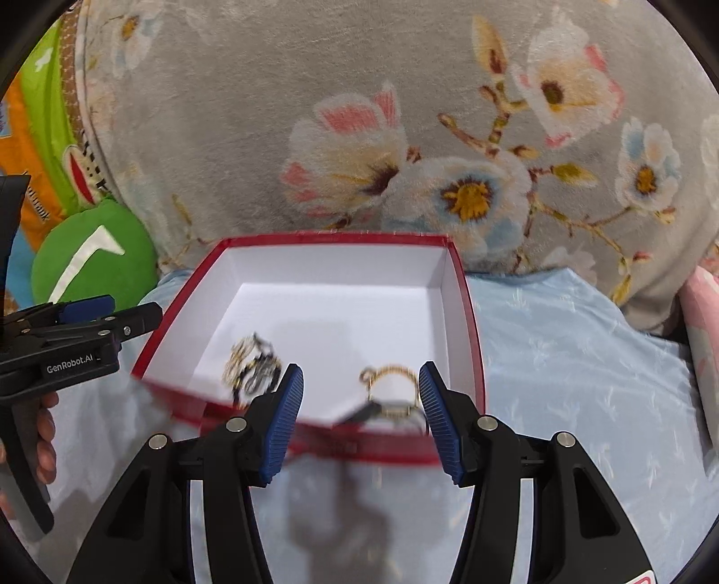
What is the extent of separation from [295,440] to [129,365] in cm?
33.0

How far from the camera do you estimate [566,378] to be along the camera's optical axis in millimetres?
276

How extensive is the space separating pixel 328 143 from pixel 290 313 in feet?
0.763

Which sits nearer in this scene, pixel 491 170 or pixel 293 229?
pixel 491 170

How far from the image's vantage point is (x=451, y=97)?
9.68 inches

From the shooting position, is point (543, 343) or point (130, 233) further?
point (130, 233)

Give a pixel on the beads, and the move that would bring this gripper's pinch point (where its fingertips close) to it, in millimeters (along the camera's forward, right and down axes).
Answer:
(252, 364), offset (181, -132, 38)

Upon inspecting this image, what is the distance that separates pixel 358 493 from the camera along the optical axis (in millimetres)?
206

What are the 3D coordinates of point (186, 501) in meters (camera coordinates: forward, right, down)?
(0.053, -0.051, 0.058)

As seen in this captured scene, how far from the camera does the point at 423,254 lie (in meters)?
0.353

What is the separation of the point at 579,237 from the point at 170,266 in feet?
2.627

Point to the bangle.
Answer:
(391,378)

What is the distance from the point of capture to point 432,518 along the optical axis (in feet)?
0.591

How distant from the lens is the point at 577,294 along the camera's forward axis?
350 millimetres

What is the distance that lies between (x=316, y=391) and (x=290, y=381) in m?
0.201

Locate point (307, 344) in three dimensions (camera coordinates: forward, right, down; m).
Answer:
(0.336, -0.067, 0.052)

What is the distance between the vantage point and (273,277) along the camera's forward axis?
0.412 m

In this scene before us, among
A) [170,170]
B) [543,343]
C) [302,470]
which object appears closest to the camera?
[302,470]

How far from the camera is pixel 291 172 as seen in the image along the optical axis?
13.74 inches
